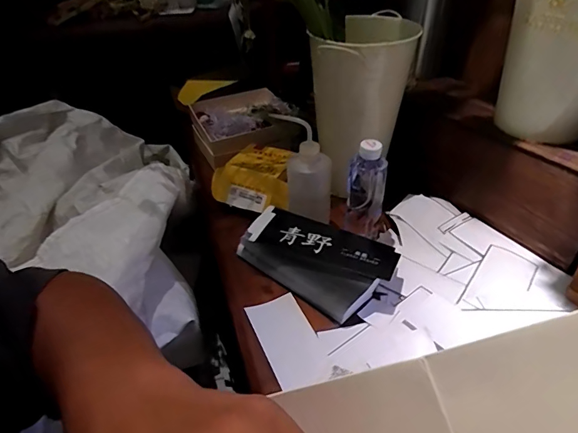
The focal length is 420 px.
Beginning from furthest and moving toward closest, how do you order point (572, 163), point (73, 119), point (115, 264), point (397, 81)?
point (73, 119)
point (397, 81)
point (572, 163)
point (115, 264)

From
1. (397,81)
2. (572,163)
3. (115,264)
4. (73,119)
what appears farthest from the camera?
(73,119)

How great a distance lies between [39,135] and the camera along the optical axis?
2.414ft

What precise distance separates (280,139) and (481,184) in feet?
1.300

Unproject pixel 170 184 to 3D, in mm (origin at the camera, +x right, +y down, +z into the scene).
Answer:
(-183, -49, 637)

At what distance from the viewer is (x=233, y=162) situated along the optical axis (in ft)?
2.525

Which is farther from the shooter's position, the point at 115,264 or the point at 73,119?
the point at 73,119

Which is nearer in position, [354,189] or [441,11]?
[354,189]

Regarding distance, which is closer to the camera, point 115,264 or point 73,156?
point 115,264

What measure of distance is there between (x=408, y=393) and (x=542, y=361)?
0.186 ft

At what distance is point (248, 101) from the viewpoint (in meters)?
1.000

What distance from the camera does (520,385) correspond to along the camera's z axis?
0.581 ft

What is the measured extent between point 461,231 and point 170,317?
1.590ft

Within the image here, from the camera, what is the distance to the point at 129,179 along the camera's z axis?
0.644 m

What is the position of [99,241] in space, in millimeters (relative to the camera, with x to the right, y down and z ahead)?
(-253, 33, 553)

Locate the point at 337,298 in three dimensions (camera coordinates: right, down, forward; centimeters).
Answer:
(6.6, 11.3, 57.3)

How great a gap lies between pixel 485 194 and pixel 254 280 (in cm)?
41.9

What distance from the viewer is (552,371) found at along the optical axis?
0.173 metres

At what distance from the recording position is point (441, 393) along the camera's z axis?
0.609 feet

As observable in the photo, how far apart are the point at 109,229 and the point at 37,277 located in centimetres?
23.9

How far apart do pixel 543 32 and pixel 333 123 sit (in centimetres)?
32.4

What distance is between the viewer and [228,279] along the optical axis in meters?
0.664

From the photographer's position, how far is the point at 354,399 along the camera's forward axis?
0.201 metres
